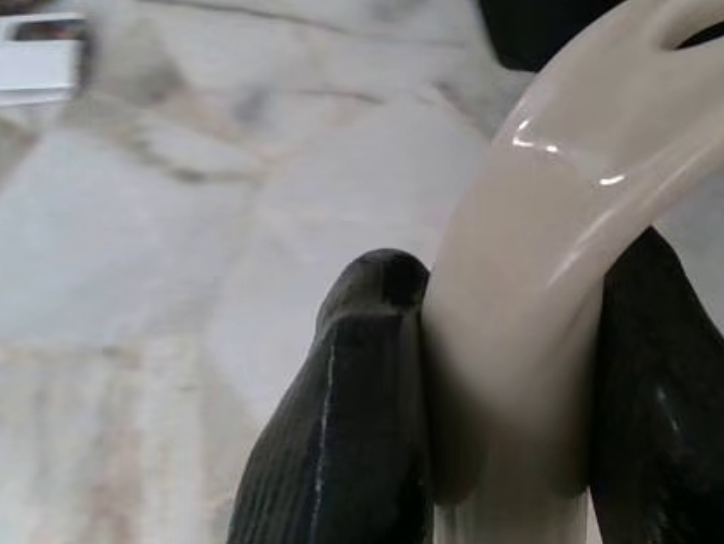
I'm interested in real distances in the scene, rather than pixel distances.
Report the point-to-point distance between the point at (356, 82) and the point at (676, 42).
86 cm.

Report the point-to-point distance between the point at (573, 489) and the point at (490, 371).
2 cm.

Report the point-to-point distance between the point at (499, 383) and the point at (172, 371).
76 cm.

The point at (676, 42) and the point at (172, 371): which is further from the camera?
The point at (172, 371).

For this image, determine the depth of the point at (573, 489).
8 cm.

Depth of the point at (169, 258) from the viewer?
85 cm.

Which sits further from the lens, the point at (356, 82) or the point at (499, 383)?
The point at (356, 82).

